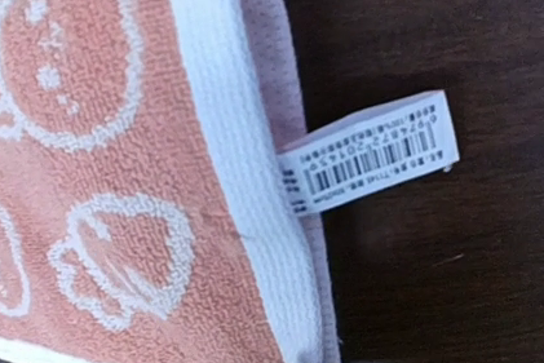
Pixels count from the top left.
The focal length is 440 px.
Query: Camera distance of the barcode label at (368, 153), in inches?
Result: The barcode label at (368, 153) sits about 3.3 in away.
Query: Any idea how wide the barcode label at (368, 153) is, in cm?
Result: Best guess: 1.6 cm.
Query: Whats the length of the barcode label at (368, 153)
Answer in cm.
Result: It's about 3.5 cm long.
